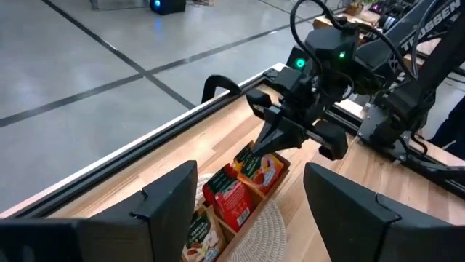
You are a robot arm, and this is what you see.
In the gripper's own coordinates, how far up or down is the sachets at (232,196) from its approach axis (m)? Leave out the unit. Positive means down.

0.146

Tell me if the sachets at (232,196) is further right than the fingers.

No.

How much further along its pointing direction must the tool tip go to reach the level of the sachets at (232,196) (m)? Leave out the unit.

0.190

